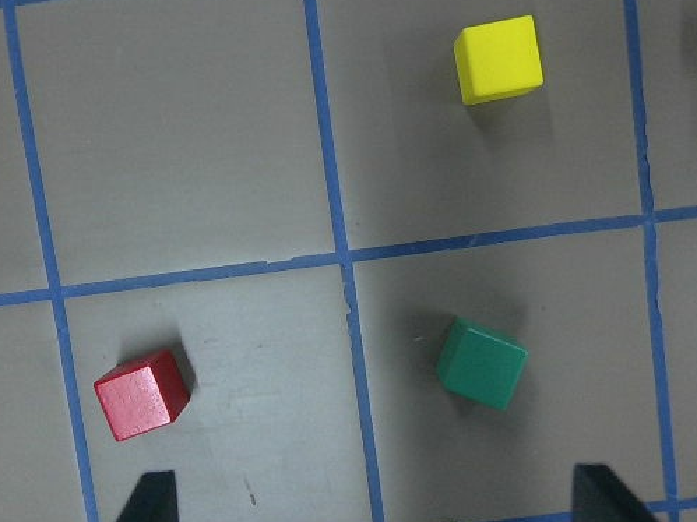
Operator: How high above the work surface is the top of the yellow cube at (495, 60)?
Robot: Its top is 2.0 inches up.
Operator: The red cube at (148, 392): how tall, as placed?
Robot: I'd say 1.9 inches.
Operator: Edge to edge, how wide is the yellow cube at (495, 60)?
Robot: Just about 2.2 inches.
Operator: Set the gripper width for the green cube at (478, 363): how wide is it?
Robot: 2.2 inches, roughly.
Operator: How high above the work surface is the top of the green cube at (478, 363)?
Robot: It reaches 2.0 inches.
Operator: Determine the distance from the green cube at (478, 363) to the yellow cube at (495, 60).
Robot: About 8.5 inches apart.
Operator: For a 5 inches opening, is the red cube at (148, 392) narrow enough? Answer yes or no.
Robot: Yes.
